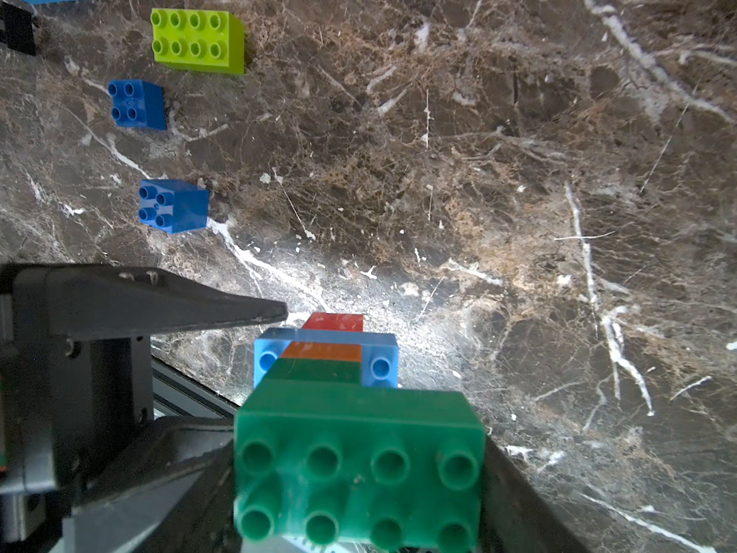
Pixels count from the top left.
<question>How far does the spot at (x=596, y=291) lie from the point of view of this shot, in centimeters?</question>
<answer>22 centimeters</answer>
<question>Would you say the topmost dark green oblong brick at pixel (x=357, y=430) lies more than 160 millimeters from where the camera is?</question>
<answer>nope</answer>
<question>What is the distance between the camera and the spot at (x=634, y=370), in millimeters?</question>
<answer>233 millimeters</answer>
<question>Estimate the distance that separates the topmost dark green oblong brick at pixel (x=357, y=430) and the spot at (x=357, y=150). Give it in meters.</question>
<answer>0.20 meters</answer>
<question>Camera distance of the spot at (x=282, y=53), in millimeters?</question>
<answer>226 millimeters</answer>
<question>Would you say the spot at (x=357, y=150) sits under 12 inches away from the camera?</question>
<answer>yep</answer>
